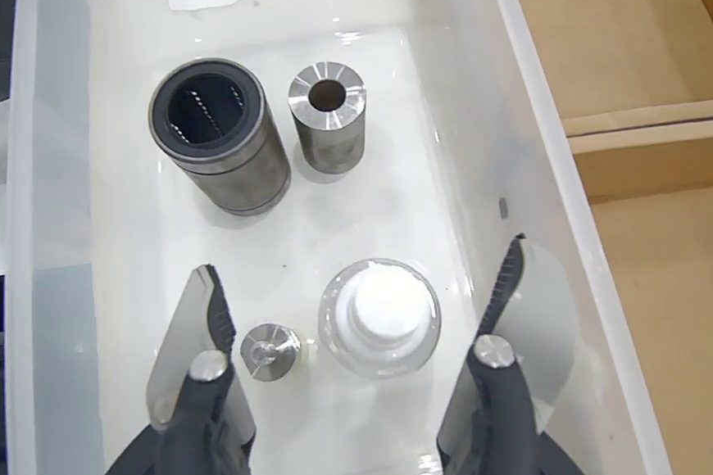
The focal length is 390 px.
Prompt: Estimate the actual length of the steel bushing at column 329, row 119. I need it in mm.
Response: Best guess, 60 millimeters.

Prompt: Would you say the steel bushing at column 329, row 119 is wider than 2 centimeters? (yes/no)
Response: Yes

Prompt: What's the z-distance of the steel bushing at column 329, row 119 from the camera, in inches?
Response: It's about 7.3 inches away.

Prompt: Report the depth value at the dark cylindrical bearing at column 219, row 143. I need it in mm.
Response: It's roughly 164 millimeters from the lens.

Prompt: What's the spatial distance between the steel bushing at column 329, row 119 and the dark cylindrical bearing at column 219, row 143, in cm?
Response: Approximately 5.3 centimeters.

